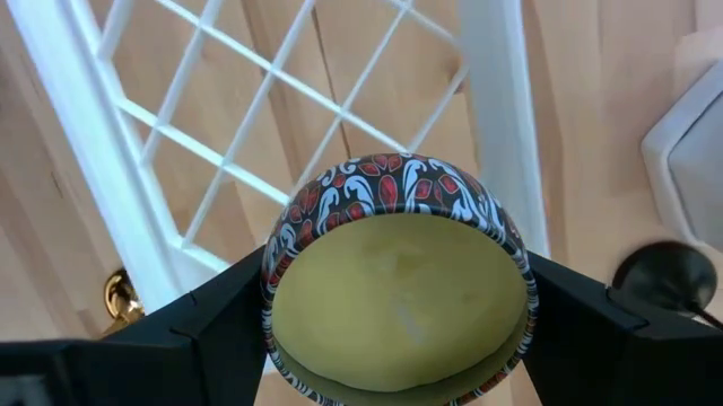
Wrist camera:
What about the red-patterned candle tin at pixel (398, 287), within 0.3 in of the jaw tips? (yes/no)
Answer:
no
